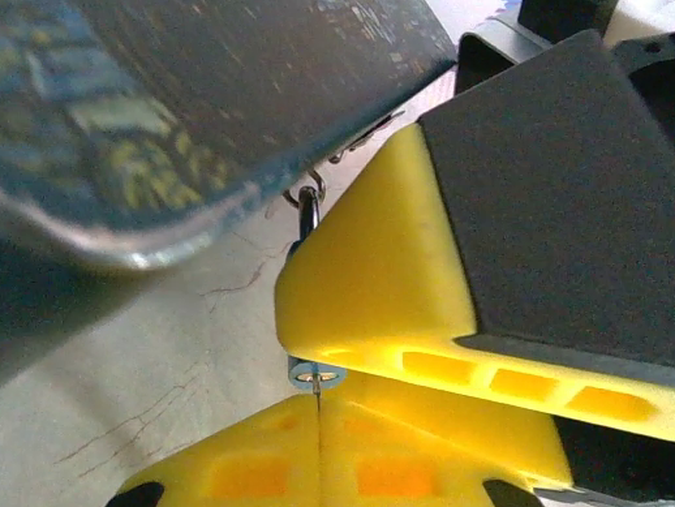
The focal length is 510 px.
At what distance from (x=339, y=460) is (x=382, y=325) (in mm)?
19

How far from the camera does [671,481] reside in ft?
0.376

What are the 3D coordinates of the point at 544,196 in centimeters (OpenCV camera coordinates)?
(2.6, -0.7, 6.6)

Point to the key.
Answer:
(305, 372)

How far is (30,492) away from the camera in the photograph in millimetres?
86

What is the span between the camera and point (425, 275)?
0.065 m

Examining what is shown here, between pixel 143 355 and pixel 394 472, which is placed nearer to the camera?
pixel 394 472

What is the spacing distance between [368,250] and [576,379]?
0.031 metres

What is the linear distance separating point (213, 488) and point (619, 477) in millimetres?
96

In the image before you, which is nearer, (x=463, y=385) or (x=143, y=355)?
(x=463, y=385)

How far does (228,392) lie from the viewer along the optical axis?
0.127 metres

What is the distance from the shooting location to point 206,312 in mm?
134

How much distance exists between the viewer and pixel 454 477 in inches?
2.61

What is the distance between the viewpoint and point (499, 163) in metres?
0.069

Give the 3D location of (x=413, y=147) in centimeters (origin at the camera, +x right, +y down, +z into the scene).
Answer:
(1.1, -1.5, 7.4)

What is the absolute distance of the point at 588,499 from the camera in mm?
123

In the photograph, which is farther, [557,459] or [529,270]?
[557,459]
